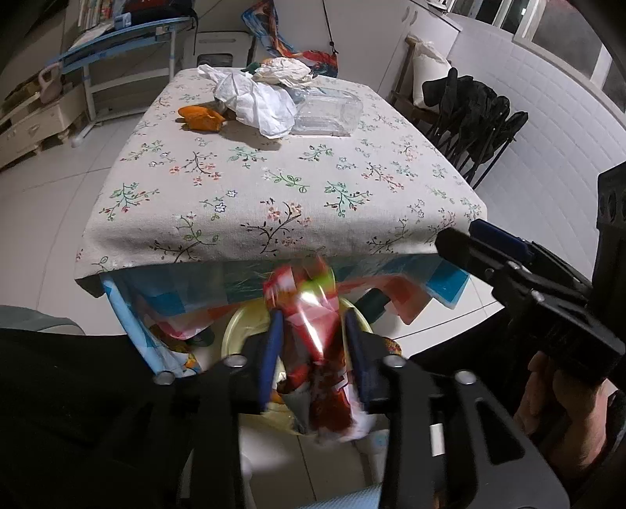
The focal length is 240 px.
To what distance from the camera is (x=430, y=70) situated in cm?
94.2

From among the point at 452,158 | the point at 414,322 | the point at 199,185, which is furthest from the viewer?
the point at 452,158

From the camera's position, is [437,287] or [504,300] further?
[437,287]

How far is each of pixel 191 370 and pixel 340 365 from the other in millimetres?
385

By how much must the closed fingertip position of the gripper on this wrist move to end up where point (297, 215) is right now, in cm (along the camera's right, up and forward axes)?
(-1.1, 6.7, 6.4)

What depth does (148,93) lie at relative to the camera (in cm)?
99.9

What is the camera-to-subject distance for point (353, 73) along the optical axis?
1116 millimetres

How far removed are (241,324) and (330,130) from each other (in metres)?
0.30

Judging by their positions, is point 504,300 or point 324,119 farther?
point 324,119

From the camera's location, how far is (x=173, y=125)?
23.7 centimetres

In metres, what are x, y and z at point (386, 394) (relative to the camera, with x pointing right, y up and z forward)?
(0.024, -0.045, 0.065)

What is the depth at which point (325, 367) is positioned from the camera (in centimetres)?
10.5

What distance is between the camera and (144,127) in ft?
0.73

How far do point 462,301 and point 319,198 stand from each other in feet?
2.59

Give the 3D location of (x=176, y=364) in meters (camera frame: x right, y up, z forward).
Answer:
(-0.209, -0.169, 0.302)

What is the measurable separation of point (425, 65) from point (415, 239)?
4.516 ft

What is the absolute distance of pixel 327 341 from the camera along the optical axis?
0.11 metres

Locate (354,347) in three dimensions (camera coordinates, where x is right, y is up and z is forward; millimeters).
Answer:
(17, -37, 89)

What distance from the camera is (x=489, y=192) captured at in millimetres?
1002

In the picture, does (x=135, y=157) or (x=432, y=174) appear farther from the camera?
(x=432, y=174)

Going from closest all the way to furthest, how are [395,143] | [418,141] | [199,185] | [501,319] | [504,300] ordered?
[504,300] < [199,185] < [501,319] < [395,143] < [418,141]

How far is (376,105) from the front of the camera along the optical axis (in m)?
0.44

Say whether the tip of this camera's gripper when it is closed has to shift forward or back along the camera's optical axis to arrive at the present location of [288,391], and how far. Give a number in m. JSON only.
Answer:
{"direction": "back", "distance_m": 0.025}

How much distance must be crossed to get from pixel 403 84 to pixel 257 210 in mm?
1559

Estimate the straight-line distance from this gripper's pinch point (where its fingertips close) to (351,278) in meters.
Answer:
0.21

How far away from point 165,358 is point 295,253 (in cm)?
24.8

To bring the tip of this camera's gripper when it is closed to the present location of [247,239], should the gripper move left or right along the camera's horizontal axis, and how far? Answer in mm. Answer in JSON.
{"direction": "left", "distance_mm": 51}
